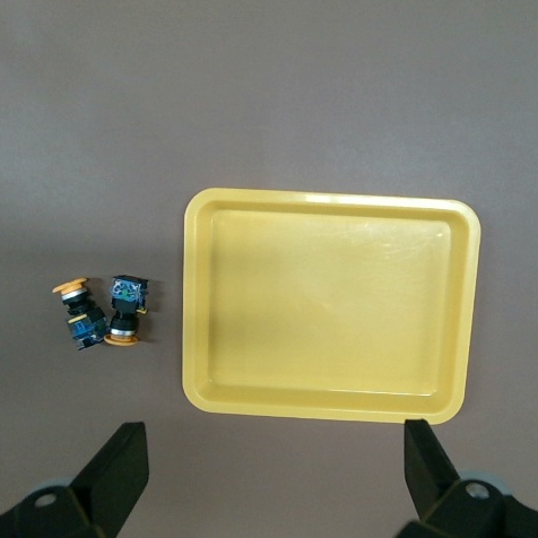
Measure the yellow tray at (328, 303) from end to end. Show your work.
Actual size: about 33.0 cm
Opposite edges: (183, 298), (471, 314)
Apparent size = sqrt((471 - 183)^2 + (314 - 298)^2) = 288 px
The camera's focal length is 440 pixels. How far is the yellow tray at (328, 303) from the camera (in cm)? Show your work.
Depth = focal length * actual size / apparent size = 440 * 33.0 / 288 = 50.4 cm
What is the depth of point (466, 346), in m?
0.503
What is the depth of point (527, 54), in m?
0.486
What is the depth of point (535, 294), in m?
0.518
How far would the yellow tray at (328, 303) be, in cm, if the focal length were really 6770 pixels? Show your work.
Depth = focal length * actual size / apparent size = 6770 * 33.0 / 288 = 775.7 cm
